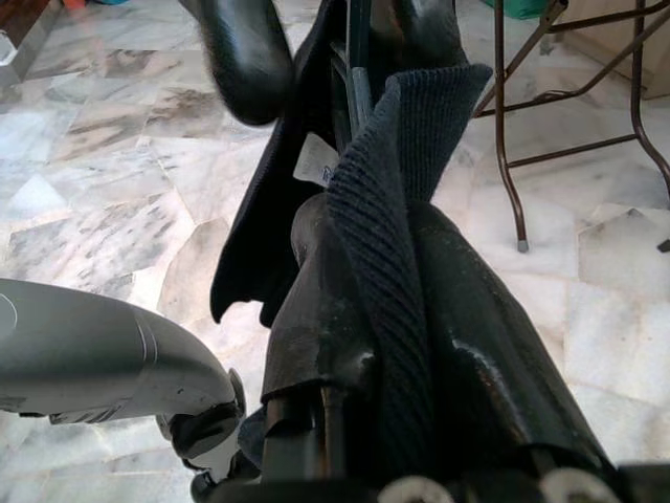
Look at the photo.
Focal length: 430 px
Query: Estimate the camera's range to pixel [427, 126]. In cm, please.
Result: About 9.1 cm
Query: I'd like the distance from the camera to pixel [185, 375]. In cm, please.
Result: About 35.9 cm
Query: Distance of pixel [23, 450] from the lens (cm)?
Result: About 91.1 cm
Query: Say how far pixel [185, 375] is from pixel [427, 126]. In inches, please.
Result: About 13.2 in
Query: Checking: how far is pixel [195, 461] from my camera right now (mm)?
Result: About 436 mm
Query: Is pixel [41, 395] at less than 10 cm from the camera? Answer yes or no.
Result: No
